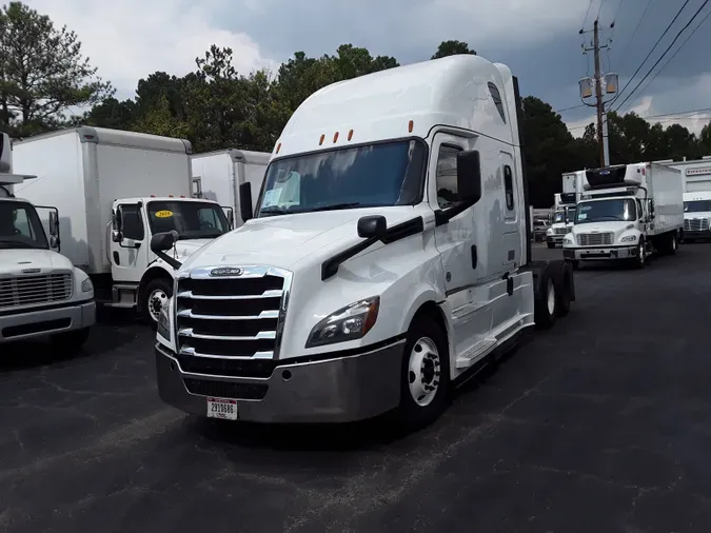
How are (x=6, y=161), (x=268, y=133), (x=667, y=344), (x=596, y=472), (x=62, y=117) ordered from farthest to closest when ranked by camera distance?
1. (x=62, y=117)
2. (x=268, y=133)
3. (x=6, y=161)
4. (x=667, y=344)
5. (x=596, y=472)

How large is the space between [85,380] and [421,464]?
16.1 ft

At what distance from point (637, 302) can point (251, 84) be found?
65.8 ft

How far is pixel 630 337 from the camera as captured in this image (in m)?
8.77

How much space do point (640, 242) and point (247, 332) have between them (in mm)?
17240

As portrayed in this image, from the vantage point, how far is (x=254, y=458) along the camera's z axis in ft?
15.9

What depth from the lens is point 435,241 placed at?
5.59 metres

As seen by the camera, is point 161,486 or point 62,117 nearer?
point 161,486

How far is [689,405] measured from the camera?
18.5ft

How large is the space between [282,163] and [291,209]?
2.25 ft

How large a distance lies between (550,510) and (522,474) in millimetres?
518

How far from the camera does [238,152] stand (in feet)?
46.1

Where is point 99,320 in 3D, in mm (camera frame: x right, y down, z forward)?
(-5135, 1088, 12625)

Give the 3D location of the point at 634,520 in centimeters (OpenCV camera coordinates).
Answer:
(161, 147, 364)

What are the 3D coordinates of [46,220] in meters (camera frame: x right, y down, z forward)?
(-5.44, -0.81, 11.09)

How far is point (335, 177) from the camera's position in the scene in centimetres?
598

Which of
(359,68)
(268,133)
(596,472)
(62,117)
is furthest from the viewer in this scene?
(359,68)

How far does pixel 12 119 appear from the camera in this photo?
30547 mm

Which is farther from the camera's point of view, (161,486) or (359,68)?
(359,68)

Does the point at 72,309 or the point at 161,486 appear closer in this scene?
the point at 161,486

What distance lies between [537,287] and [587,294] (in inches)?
200

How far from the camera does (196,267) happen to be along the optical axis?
4926 millimetres

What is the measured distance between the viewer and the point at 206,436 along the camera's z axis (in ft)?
17.6
